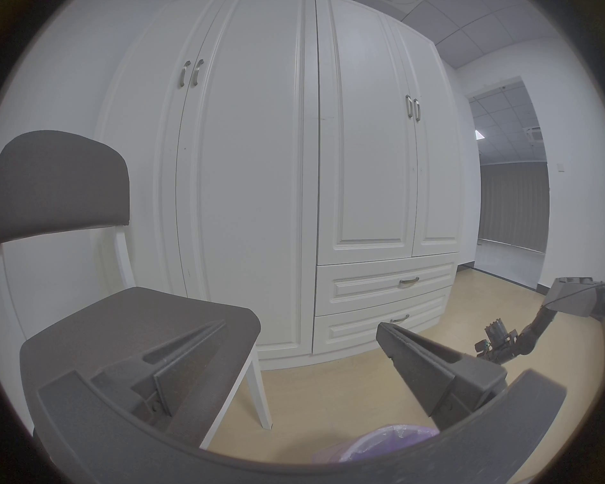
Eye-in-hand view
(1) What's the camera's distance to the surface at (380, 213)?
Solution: 516mm
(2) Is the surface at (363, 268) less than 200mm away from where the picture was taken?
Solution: no
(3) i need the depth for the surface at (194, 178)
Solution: 379mm
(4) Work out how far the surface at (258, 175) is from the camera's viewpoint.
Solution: 416mm
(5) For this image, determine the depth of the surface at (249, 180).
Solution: 413mm
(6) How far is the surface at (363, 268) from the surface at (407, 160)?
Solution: 429mm
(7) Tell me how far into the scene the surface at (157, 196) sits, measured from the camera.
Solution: 361mm
